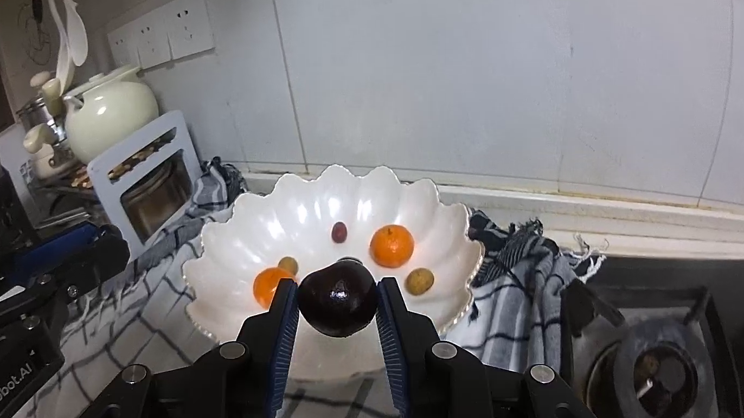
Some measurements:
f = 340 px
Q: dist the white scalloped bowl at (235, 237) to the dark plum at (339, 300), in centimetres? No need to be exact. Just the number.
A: 29
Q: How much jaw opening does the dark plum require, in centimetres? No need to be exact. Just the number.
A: 3
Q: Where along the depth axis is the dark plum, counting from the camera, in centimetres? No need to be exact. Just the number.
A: 11
